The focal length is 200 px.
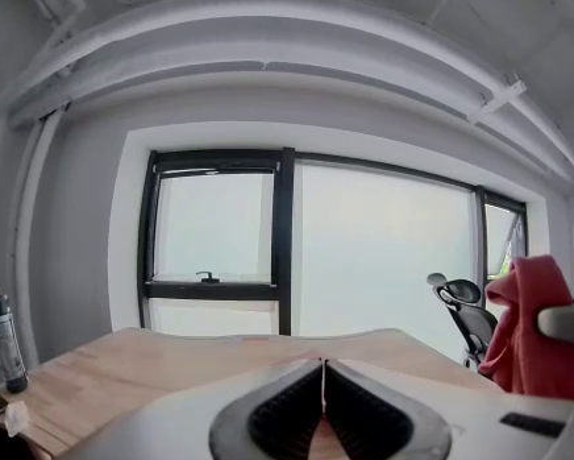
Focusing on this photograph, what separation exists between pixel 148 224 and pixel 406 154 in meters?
1.698

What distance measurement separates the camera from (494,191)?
1.262 meters

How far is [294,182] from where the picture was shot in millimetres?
1237

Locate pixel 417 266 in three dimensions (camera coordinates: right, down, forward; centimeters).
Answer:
(92.4, 24.3, 120.1)

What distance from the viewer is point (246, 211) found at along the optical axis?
1273 millimetres

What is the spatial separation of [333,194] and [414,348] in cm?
101.9

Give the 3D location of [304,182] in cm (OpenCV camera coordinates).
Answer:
(11.3, -31.6, 131.7)

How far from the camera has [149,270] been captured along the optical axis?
3.793ft

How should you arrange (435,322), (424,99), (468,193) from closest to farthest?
1. (424,99)
2. (435,322)
3. (468,193)

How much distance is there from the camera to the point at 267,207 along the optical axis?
1273 millimetres

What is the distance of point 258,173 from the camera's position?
1285mm

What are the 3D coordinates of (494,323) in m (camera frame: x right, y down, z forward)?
(0.789, 0.337, 0.459)

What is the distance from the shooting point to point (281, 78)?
3.177ft

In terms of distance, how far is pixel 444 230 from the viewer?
124.8 cm

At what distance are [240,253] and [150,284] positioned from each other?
2.003ft

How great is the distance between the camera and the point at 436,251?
121.9 cm

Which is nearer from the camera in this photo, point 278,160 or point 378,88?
point 378,88

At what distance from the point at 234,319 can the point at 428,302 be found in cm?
136.5

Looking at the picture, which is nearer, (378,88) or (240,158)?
(378,88)

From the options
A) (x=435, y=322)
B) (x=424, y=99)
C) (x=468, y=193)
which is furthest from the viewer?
(x=468, y=193)

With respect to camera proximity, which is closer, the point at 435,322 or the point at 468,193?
the point at 435,322

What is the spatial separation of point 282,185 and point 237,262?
0.550 meters

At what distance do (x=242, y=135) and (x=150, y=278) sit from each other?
3.386ft
